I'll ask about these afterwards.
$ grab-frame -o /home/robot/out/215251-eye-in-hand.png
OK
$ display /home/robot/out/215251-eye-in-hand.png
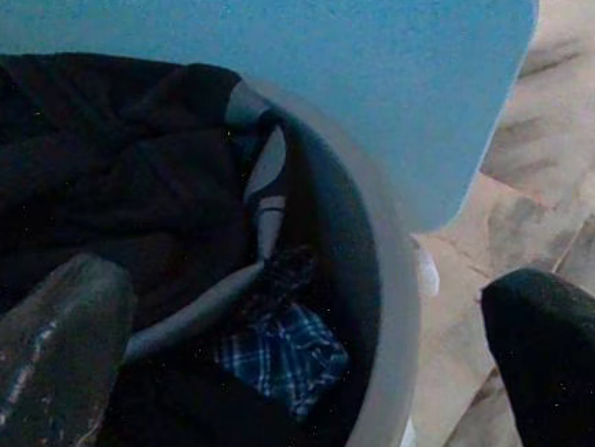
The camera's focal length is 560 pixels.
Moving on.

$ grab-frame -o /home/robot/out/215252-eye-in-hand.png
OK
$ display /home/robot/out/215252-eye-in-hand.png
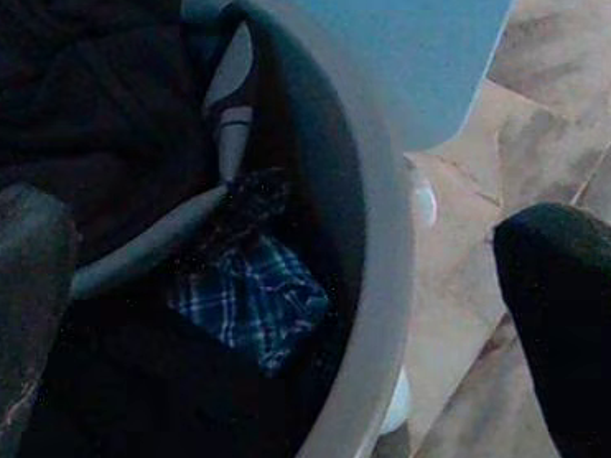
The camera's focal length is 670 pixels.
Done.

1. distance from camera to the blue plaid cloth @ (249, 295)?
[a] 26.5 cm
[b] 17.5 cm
a
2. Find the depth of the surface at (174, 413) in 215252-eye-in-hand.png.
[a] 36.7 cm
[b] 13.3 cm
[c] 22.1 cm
c
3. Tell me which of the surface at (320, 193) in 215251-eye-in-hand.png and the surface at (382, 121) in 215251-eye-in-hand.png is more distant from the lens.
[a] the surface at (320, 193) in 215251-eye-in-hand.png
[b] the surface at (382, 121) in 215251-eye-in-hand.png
b
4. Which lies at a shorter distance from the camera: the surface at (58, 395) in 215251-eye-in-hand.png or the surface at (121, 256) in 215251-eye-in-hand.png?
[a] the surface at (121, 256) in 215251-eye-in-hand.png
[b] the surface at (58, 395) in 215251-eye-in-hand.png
b
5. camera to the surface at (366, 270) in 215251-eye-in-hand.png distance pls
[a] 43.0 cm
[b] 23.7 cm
b
